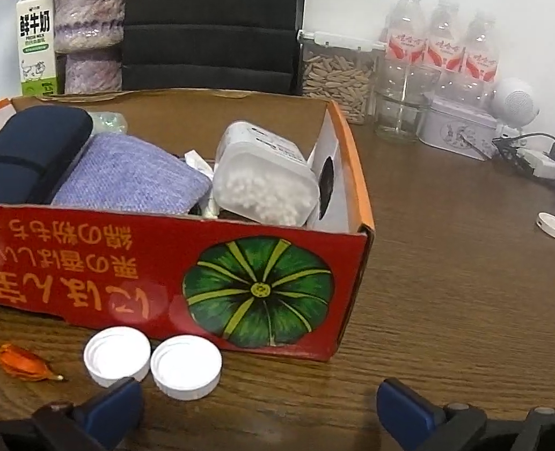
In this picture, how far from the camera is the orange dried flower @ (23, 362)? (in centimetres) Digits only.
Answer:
14
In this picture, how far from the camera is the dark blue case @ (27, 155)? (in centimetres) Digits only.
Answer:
21
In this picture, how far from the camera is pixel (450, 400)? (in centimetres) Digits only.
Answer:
16
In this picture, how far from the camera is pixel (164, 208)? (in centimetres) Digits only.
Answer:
19
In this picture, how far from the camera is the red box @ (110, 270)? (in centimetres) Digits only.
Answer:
15
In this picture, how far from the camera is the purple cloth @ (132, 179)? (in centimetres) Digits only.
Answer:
21
